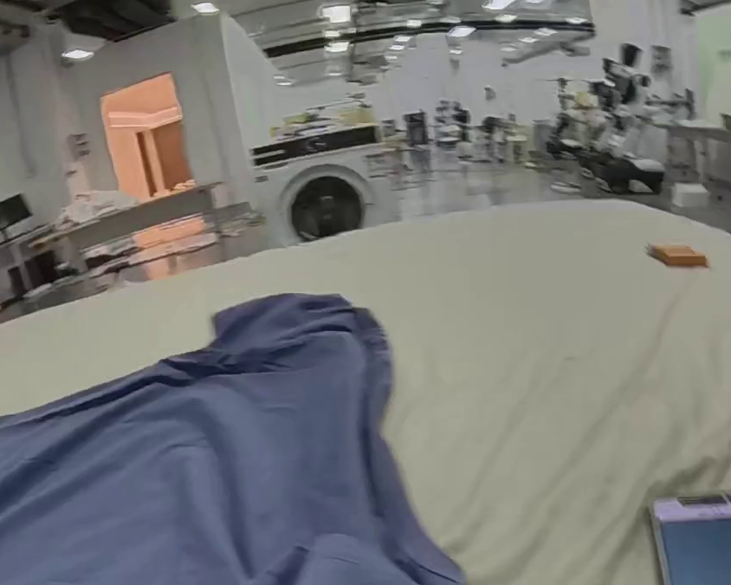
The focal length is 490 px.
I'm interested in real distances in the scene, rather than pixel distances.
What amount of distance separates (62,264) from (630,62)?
7.090 m

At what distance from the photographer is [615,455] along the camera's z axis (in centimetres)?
29.6

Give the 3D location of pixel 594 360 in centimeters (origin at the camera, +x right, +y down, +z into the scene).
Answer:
(21.2, 5.6, 42.2)

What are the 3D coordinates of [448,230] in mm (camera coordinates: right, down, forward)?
(169, -133, 1017)

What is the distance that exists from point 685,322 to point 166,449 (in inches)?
21.45

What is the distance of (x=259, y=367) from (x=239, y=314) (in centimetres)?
8.9

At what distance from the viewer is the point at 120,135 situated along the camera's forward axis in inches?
272.33

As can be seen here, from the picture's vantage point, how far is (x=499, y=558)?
0.236 meters

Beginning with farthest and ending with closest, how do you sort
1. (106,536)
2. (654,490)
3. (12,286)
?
(12,286)
(106,536)
(654,490)

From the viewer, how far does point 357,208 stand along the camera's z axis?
235.1cm

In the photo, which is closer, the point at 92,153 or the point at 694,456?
the point at 694,456

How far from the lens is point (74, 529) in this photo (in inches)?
12.34

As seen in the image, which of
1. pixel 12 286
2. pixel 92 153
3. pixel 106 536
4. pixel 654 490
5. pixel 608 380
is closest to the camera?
pixel 654 490

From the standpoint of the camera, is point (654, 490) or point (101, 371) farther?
point (101, 371)

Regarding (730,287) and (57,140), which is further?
(57,140)

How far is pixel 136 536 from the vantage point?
0.300 meters

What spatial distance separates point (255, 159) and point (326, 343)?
1899 millimetres

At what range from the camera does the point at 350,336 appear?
0.509 m

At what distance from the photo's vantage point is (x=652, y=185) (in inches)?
173.96

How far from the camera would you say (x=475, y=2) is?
26.194 feet

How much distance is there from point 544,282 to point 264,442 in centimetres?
43.7

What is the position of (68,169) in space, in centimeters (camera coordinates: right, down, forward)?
(-413.6, -193.5, 615.3)

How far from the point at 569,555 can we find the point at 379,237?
87.4 centimetres
